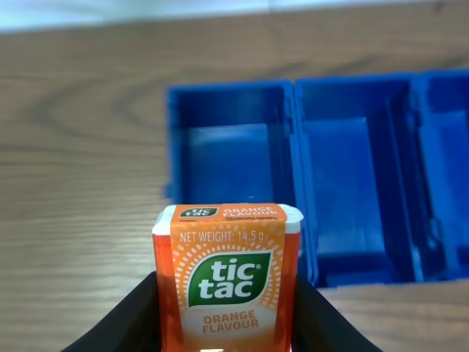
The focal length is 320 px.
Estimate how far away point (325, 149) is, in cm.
31.9
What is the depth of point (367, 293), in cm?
29.4
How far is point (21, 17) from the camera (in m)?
0.32
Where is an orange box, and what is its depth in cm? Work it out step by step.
Position in the image: (226, 244)
Endpoints: (158, 277), (295, 277)
Apparent span = 295 - 158 = 137 px
Physical span: about 3.5 cm
Depth = focal length * physical span / apparent span = 320 * 3.5 / 137 = 8.2 cm
